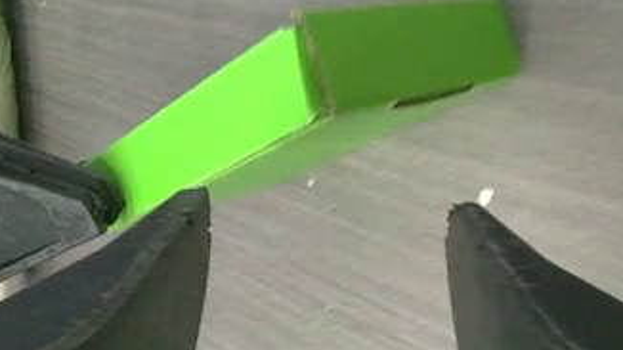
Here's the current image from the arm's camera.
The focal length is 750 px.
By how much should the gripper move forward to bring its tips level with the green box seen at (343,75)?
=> Roughly 33 millimetres ahead of the tips.
